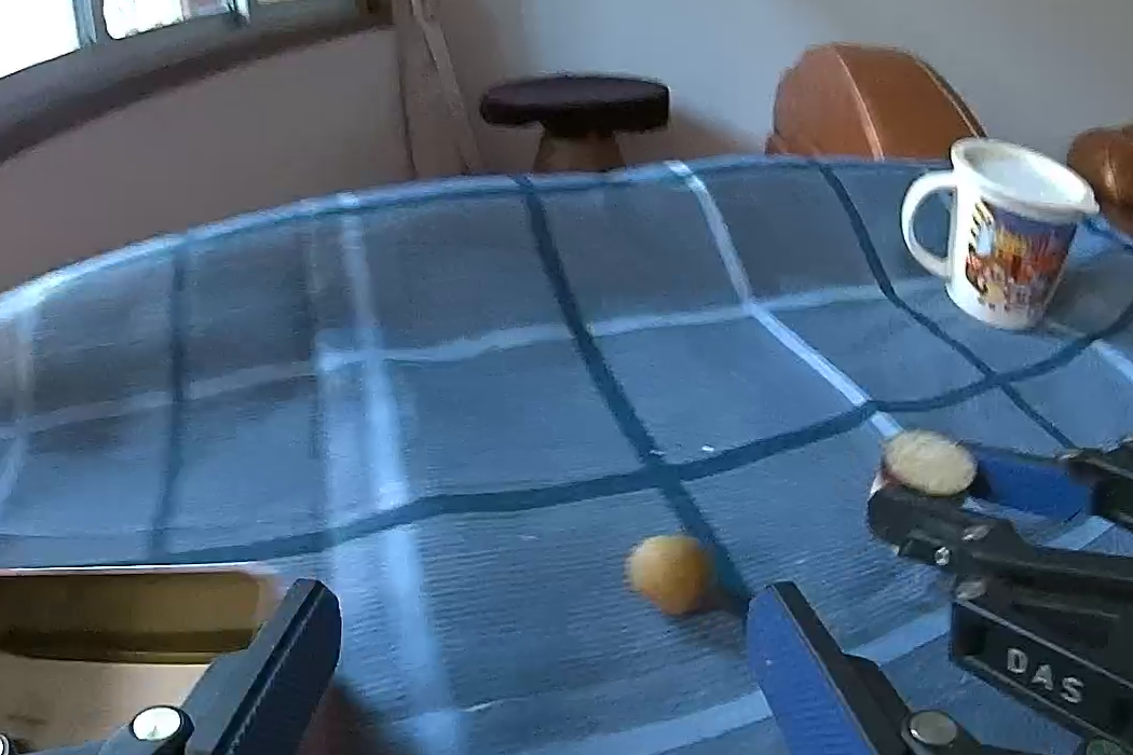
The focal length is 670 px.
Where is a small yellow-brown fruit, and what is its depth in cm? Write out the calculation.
Position in the image: (668, 567)
Opposite edges: (627, 577), (712, 574)
Size in pixels = sqrt((712 - 627)**2 + (577 - 574)**2) = 85 px
True size ~ 2.7 cm
Depth = focal length * true size / size in pixels = 670 * 2.7 / 85 = 21.3 cm
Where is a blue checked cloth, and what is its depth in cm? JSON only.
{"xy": [439, 402], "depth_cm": 29.2}
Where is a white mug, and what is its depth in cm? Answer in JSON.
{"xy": [1021, 207], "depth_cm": 28.7}
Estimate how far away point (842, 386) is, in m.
0.290
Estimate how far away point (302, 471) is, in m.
0.268
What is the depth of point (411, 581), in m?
0.214
